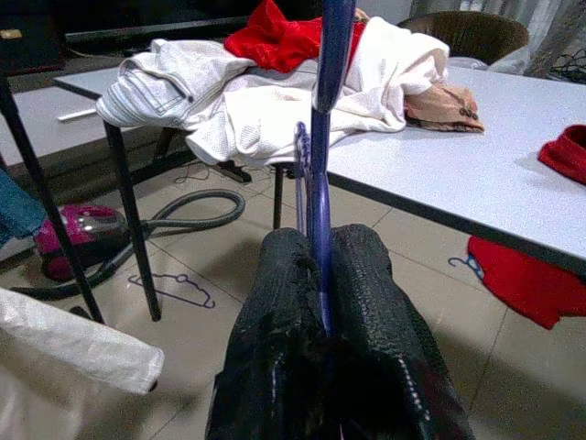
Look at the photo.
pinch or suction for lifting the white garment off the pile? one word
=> Pinch
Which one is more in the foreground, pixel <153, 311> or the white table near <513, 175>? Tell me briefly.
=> It's the white table near <513, 175>.
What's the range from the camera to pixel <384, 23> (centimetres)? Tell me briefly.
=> Looks like 55 centimeters.
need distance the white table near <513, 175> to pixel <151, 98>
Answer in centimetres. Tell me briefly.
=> Looks like 45 centimeters.
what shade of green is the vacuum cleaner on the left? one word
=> Pink
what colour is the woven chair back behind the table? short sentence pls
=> The woven chair back is brown.
